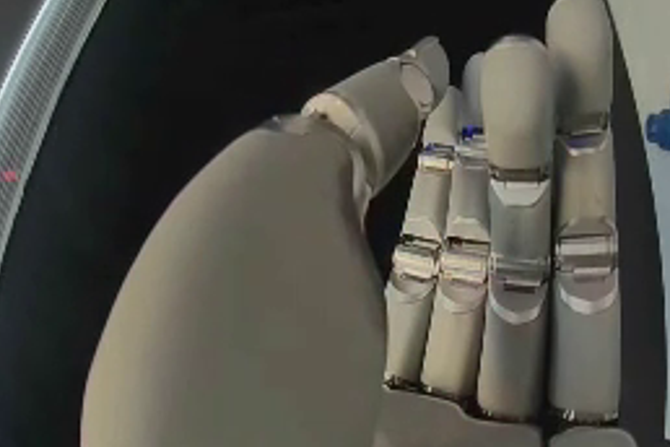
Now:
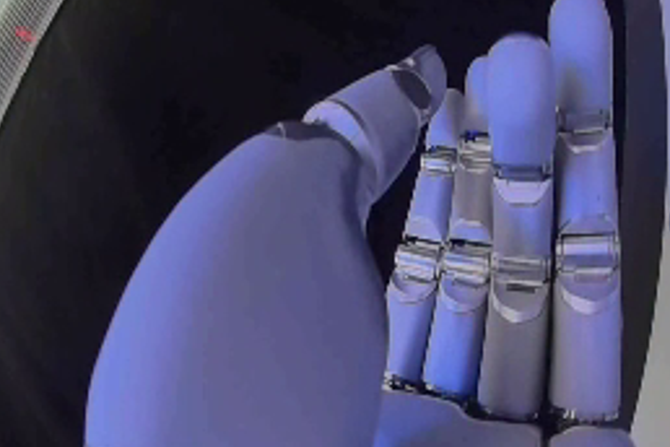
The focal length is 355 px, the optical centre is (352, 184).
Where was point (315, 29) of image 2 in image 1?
[286, 99]
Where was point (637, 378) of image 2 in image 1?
[657, 301]
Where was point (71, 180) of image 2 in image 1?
[78, 307]
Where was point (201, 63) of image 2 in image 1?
[184, 163]
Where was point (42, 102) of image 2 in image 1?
[39, 239]
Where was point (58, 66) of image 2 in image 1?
[49, 201]
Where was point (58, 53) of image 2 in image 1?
[47, 189]
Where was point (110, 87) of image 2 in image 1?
[102, 208]
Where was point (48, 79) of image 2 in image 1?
[41, 216]
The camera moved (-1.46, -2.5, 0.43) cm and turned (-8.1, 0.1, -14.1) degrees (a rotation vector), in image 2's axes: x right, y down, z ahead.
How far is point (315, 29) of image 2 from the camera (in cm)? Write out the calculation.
Match in image 1: (286, 99)
Lens distortion: too large to triangulate
Estimated depth ≈ 83.3 cm
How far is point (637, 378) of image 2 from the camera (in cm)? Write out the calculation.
Match in image 1: (657, 301)
Lens distortion: too large to triangulate
Estimated depth ≈ 19.1 cm
